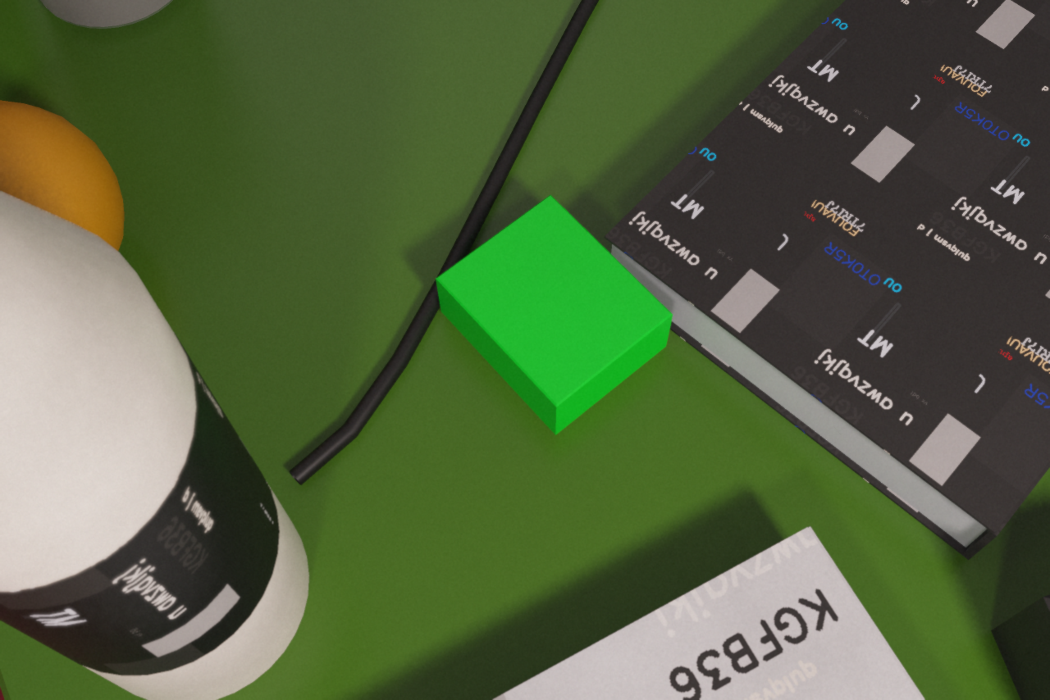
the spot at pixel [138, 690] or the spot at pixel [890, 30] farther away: The spot at pixel [890, 30].
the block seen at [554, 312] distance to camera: 12.8 inches.
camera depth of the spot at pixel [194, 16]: 15.7 inches.
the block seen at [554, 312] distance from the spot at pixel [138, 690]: 5.6 inches.
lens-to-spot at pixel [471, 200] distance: 14.5 inches.
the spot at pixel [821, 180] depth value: 13.4 inches.
